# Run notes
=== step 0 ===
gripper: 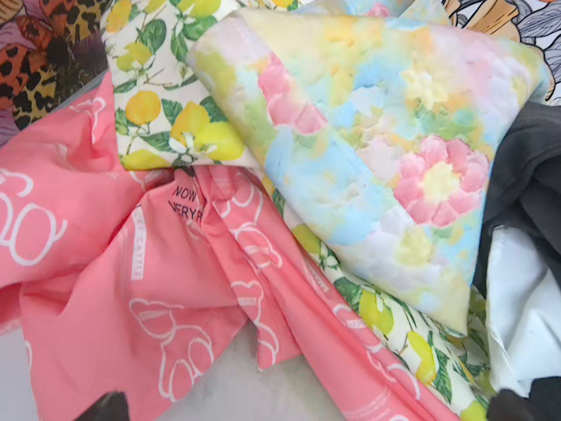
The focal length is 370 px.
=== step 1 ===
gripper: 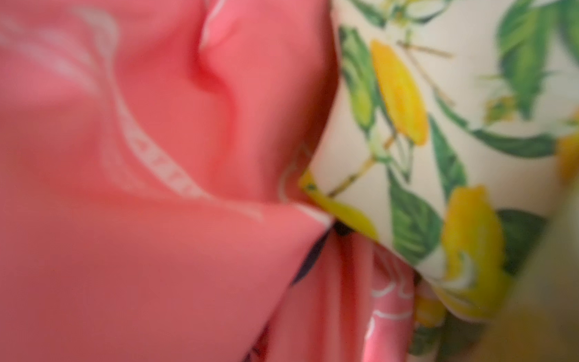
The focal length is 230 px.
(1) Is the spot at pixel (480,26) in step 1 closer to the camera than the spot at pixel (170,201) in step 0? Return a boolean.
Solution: True
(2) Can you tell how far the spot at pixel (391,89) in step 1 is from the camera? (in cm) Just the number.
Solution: 6.6
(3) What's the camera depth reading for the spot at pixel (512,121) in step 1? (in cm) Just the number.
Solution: 6.7
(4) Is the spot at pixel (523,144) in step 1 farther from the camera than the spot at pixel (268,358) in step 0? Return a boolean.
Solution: False
